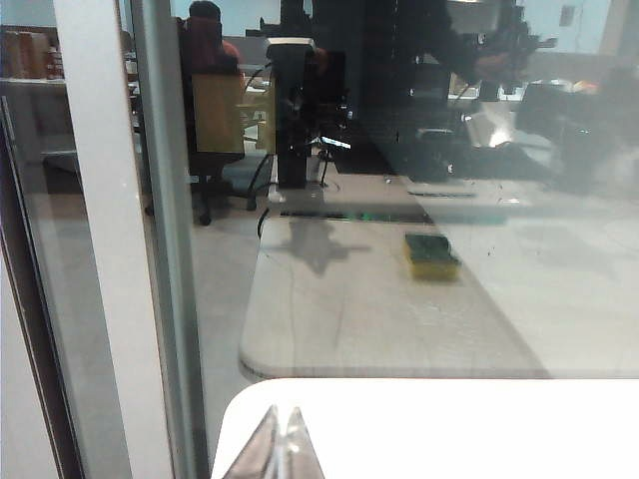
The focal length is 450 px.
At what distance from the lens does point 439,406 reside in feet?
1.365

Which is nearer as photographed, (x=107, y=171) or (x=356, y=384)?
(x=107, y=171)

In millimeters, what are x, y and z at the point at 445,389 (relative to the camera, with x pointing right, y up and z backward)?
(113, -143, -437)

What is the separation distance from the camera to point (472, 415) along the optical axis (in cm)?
40.7

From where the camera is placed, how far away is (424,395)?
0.428 m

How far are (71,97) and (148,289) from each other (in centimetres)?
13.6

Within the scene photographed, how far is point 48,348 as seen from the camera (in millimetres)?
374

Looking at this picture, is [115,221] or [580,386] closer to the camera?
[115,221]

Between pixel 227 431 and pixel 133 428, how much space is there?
0.079 meters

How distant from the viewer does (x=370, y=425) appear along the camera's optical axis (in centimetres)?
39.0

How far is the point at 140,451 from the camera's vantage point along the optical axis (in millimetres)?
388

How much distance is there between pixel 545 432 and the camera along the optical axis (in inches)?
15.47

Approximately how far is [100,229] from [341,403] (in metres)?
0.251

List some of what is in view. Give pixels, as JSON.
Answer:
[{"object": "grey window frame post", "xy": [111, 239]}]

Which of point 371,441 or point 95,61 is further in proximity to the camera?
point 371,441

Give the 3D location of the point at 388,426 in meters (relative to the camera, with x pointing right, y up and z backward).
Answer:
(0.052, -0.159, -0.389)

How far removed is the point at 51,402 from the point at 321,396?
233mm

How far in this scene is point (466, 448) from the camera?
37.2cm
